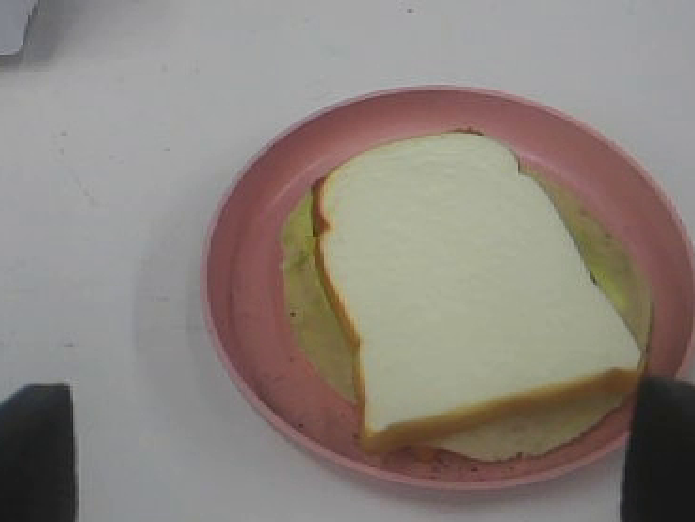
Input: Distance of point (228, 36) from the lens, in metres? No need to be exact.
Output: 0.54m.
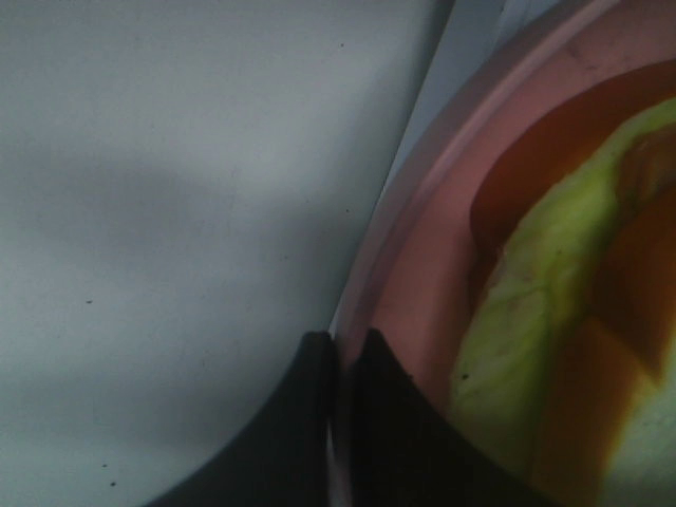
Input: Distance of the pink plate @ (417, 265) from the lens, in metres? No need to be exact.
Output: 0.12m.
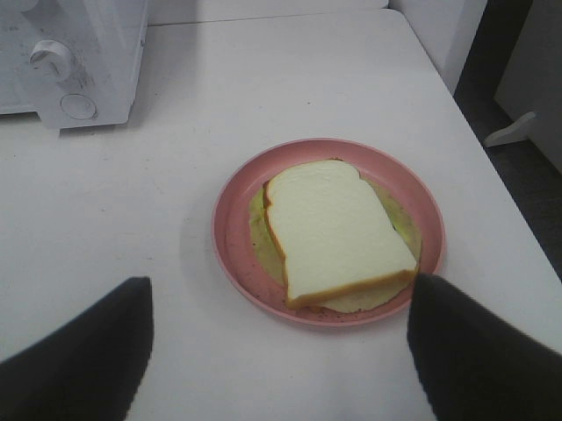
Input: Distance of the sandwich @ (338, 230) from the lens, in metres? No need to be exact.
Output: 0.37m.
